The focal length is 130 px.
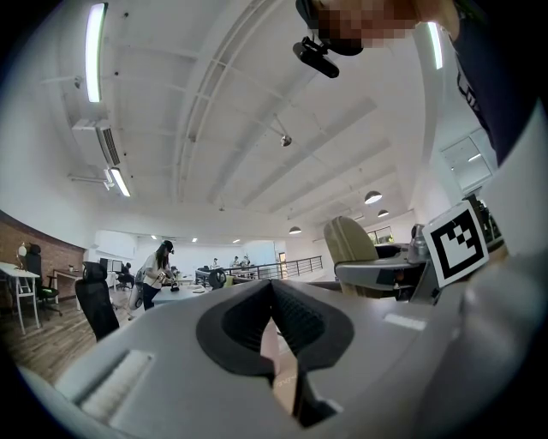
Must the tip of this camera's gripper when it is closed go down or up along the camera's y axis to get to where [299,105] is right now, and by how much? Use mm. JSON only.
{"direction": "up", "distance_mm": 2262}

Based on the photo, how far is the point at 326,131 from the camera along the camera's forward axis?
2.69m

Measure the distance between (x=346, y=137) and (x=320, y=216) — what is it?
4.16 metres

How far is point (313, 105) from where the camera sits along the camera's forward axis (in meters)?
2.07

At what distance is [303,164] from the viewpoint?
12.062 feet

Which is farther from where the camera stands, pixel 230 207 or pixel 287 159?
pixel 230 207

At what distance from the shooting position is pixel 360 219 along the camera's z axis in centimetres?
585.5

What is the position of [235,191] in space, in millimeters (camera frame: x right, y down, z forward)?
(-1307, -935, 4551)

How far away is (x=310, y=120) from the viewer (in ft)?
7.82

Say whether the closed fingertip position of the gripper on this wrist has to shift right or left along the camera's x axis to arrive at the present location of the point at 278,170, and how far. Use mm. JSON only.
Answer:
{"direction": "right", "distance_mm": 201}

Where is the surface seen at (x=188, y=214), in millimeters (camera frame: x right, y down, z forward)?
(-3091, -96, 4338)

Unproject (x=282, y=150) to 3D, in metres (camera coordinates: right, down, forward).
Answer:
(0.288, -1.743, 3.141)

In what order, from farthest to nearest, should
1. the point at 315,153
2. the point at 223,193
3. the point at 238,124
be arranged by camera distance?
the point at 223,193
the point at 315,153
the point at 238,124

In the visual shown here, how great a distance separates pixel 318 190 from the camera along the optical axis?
16.382ft

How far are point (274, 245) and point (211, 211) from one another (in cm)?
313.0

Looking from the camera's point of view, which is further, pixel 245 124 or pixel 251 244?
pixel 251 244

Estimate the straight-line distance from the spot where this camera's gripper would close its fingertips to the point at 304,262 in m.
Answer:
5.96

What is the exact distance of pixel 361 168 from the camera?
387.5cm

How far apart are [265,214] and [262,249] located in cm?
163.8

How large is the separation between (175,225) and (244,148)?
3.54 metres

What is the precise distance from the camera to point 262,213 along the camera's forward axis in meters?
6.17

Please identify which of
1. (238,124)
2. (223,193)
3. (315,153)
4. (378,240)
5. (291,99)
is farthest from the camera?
(378,240)

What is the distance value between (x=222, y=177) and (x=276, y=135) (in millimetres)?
2048

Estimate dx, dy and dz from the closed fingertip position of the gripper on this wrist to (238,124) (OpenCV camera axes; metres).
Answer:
(-0.691, -1.947, 2.162)

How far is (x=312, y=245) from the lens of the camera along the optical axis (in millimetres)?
6029

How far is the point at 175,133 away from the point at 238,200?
3395mm
